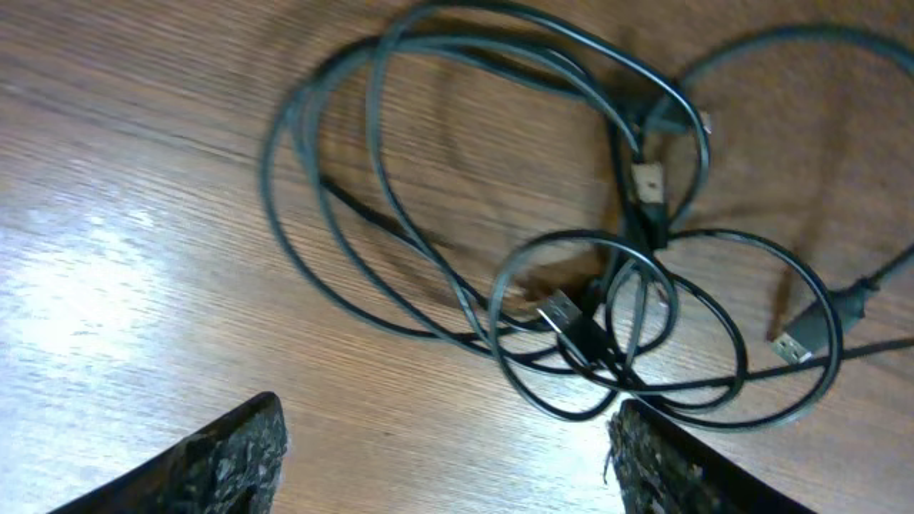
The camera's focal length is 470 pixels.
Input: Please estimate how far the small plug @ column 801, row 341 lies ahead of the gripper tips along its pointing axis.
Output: 9.3 centimetres or so.
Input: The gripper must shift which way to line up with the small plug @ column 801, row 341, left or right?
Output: Going by the photo, right.
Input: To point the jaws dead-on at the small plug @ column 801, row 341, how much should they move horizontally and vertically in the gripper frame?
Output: Move the gripper 15.0 centimetres to the right and 4.8 centimetres down.
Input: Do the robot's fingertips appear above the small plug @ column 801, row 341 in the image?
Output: No.
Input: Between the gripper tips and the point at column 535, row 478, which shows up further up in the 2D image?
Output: In the 2D image, the gripper tips appear further up.
